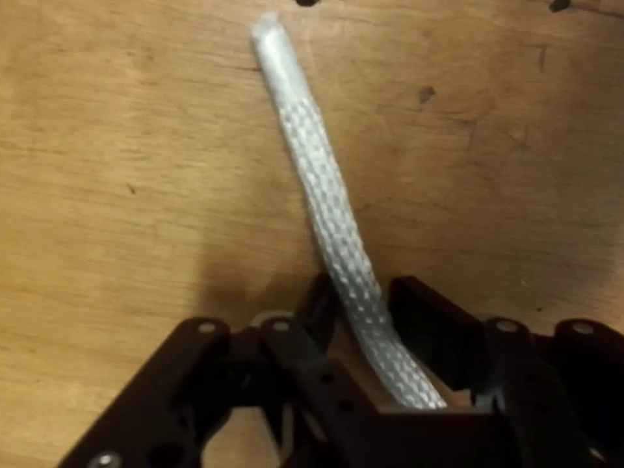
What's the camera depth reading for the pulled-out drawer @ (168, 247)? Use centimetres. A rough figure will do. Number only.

Not in this picture.

Where along the depth axis is the point at (466, 132), counting from the camera? Use centimetres. A rough figure will do. Number only.

16

I want to know how far the point at (571, 63) is from the camera. Use centimetres. A rough figure will do. Number only.

16

Find the grained wooden table and give the pixel.

(56, 195)

